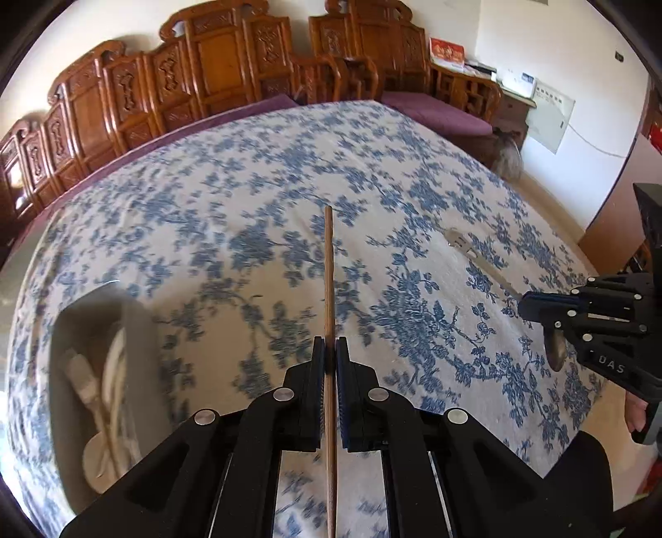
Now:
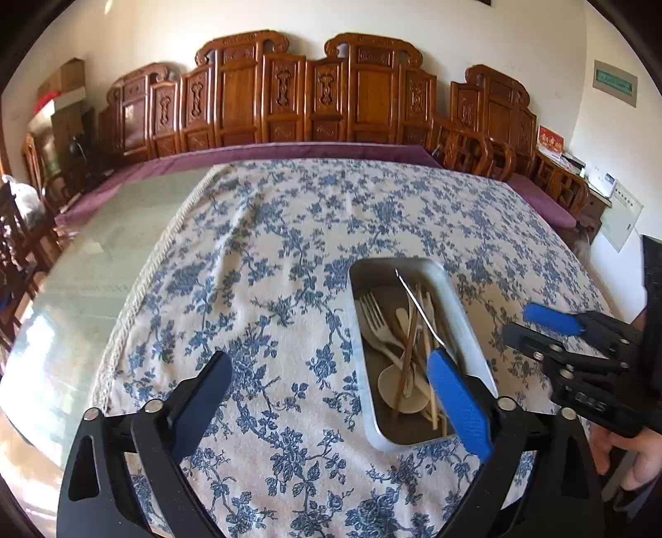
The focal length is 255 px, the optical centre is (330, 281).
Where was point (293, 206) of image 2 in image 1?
[81, 239]
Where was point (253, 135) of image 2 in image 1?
[113, 150]
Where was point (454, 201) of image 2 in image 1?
[265, 146]
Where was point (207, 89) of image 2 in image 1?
[64, 124]
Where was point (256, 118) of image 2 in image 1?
[110, 133]
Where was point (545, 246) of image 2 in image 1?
[419, 160]
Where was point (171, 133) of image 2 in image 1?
[46, 180]
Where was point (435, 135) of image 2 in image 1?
[296, 77]
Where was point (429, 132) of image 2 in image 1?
[290, 77]
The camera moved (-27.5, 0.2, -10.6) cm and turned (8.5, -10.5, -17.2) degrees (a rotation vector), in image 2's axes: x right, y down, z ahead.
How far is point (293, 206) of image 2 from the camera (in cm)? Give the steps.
Match in image 1: (81, 239)
Lens distortion: too large to triangulate
Depth by eye ≈ 47.6 cm
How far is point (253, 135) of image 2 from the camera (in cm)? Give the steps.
Match in image 1: (113, 150)
Lens distortion: too large to triangulate
Depth by eye ≈ 113.7 cm
